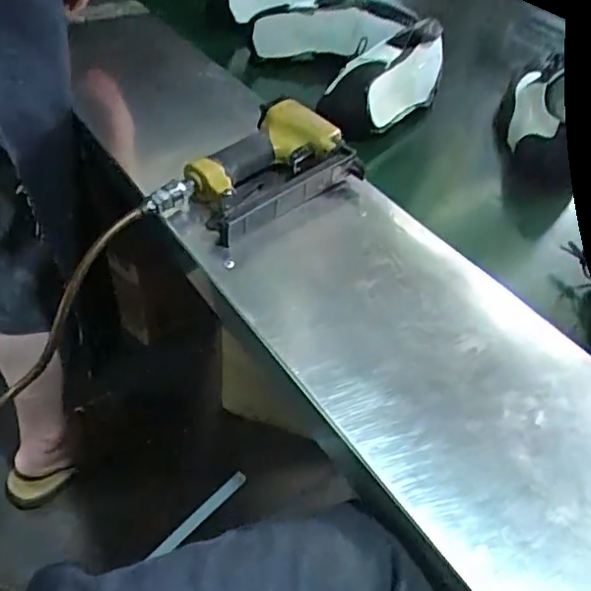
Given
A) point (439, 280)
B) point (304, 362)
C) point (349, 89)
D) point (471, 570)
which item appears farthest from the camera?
point (349, 89)

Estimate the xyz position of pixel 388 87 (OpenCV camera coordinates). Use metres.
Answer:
(0.122, -0.272, 0.793)

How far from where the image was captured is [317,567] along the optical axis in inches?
15.14

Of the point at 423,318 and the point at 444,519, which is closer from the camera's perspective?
the point at 444,519

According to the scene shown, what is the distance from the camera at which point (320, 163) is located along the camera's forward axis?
647 millimetres

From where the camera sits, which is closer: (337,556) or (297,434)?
(337,556)

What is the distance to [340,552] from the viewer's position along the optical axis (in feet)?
1.29

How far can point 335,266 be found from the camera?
567 millimetres

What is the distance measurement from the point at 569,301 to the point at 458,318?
18.2cm

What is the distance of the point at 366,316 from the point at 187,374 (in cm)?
72.0

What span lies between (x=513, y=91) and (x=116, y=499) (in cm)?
101.3

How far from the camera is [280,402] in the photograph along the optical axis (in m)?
1.20

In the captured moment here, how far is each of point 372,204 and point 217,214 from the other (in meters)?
0.17

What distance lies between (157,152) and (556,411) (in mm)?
865

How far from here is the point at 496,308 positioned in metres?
0.54

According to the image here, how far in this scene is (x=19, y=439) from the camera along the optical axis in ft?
3.50

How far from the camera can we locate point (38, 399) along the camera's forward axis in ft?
3.44

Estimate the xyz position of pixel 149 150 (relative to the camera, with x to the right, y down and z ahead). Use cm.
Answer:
(-26.9, -26.7, 111.5)

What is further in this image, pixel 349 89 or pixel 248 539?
pixel 349 89

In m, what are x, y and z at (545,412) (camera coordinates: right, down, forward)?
(0.189, 0.088, 0.460)

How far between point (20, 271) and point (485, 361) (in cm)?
66.3

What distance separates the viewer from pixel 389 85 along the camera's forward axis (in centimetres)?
79.4

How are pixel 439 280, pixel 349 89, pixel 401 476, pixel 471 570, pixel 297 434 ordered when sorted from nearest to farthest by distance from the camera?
pixel 471 570 → pixel 401 476 → pixel 439 280 → pixel 349 89 → pixel 297 434
